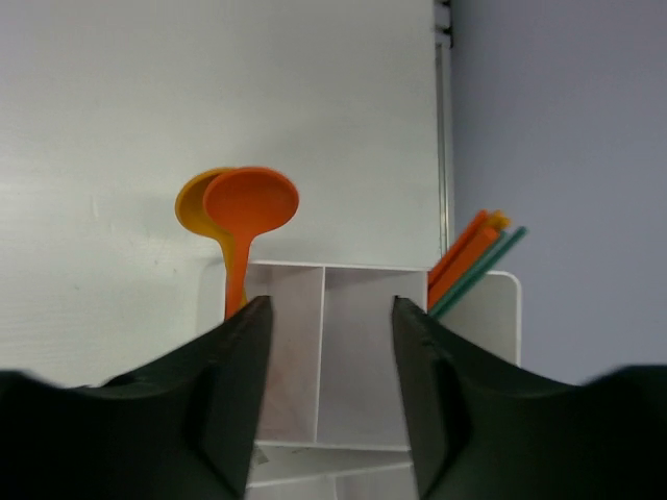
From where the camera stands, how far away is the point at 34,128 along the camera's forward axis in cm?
23.3

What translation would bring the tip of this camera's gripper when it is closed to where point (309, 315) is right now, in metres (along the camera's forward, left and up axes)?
(0.079, 0.012, -0.016)

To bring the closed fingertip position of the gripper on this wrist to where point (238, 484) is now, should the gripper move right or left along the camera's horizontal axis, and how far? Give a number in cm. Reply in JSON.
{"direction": "left", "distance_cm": 2.2}

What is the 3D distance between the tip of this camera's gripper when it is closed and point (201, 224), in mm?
75

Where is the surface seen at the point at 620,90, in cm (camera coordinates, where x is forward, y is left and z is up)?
(29.3, -21.0, 11.4)

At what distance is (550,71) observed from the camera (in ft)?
1.114

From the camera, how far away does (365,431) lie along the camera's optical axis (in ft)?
0.743

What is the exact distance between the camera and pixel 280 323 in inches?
10.49

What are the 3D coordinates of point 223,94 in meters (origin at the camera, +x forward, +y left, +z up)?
(0.286, 0.074, 0.108)

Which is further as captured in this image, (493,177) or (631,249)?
(493,177)

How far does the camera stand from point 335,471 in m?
0.213

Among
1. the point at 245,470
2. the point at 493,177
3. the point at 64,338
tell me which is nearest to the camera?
the point at 245,470

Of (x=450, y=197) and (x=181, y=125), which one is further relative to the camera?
(x=450, y=197)

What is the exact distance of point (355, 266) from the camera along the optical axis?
21.8 cm

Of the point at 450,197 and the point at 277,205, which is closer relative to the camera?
the point at 277,205

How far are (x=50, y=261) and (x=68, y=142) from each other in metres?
0.071

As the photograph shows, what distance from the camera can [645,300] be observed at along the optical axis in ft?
0.912

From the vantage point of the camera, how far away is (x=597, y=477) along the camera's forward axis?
0.038m

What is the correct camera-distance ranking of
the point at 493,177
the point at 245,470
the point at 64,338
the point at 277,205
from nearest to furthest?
the point at 245,470
the point at 277,205
the point at 64,338
the point at 493,177

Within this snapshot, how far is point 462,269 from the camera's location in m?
0.203

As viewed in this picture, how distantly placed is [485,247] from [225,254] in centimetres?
12.3

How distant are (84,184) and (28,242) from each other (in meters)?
0.044

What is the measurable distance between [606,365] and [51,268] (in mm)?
377

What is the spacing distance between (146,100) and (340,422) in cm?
23.3

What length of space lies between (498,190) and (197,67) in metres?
0.278

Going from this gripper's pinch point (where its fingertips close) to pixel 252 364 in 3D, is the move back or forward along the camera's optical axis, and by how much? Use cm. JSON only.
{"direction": "back", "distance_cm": 3.5}

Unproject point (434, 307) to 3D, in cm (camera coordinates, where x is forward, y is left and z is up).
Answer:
(22.8, -5.8, -3.3)
